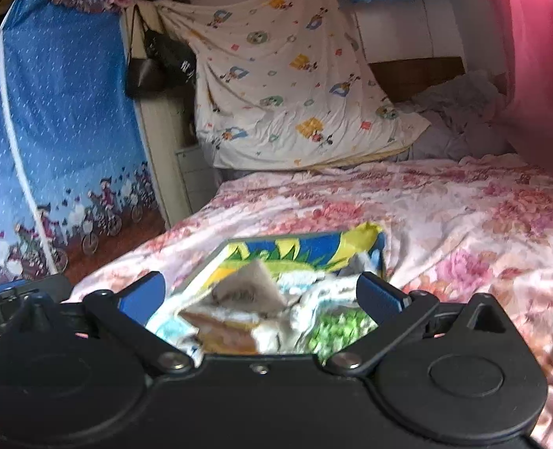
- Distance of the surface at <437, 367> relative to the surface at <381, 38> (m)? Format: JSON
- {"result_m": 2.08}
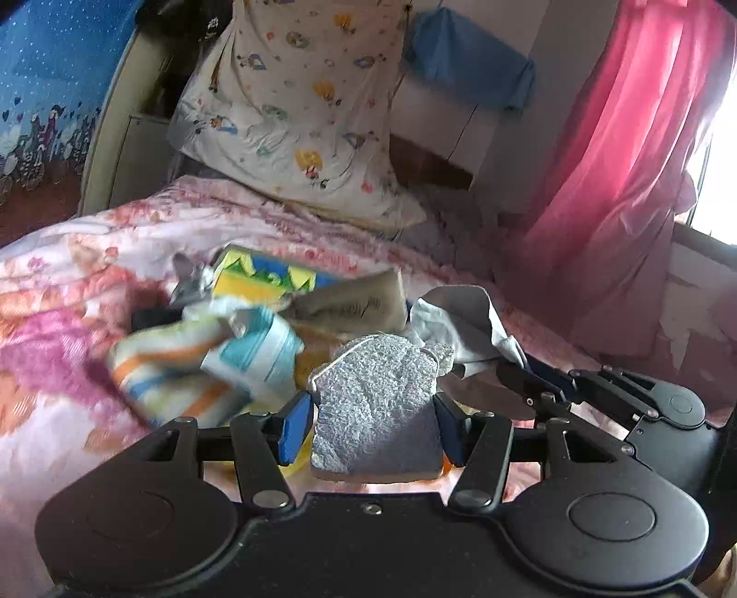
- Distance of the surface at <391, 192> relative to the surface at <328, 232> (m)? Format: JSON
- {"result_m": 0.34}
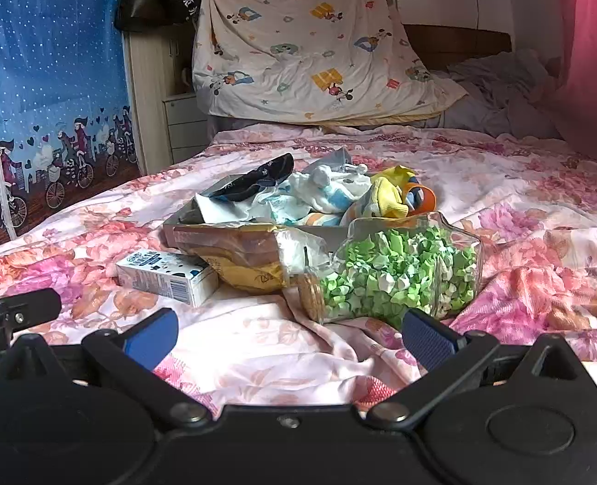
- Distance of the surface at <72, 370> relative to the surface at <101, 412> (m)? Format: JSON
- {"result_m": 0.04}
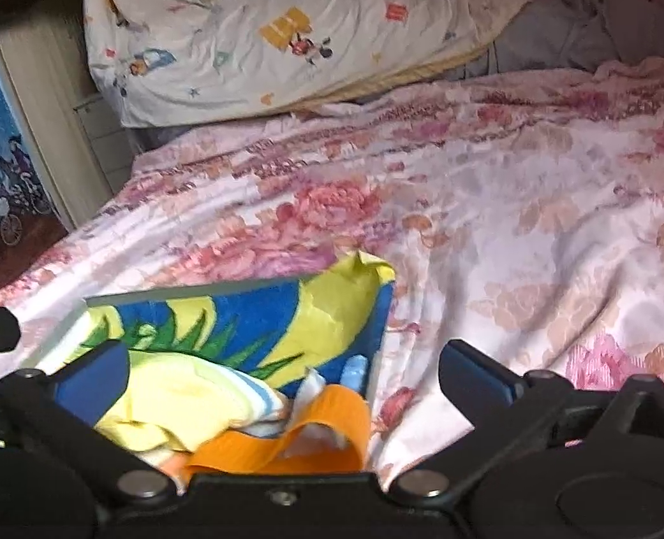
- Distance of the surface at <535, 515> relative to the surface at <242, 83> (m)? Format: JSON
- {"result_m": 1.12}
